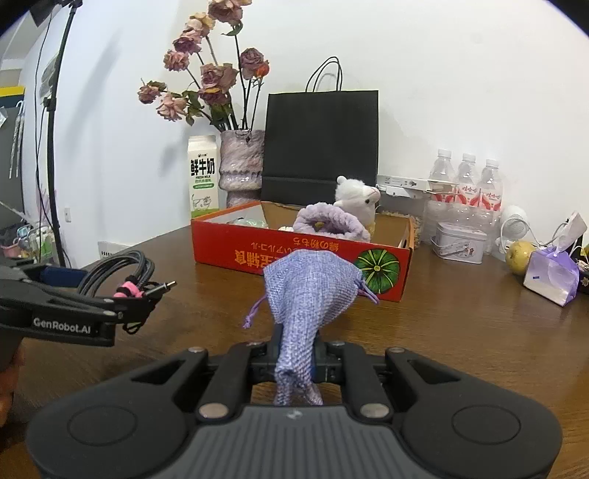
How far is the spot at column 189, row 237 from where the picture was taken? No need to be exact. roughly 23 in
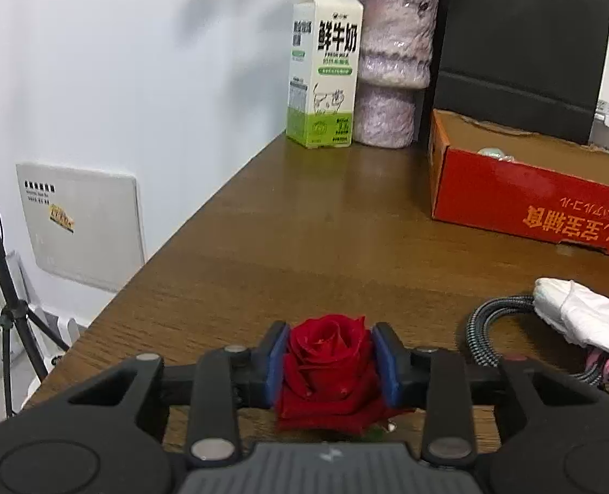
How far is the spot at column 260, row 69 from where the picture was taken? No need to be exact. roughly 26 in
